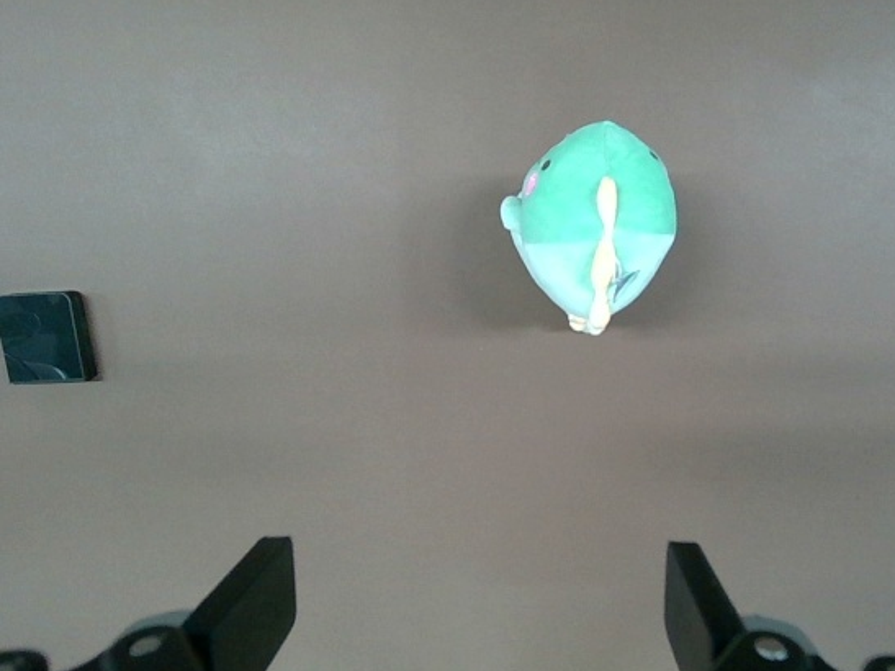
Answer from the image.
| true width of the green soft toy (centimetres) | 11.4 |
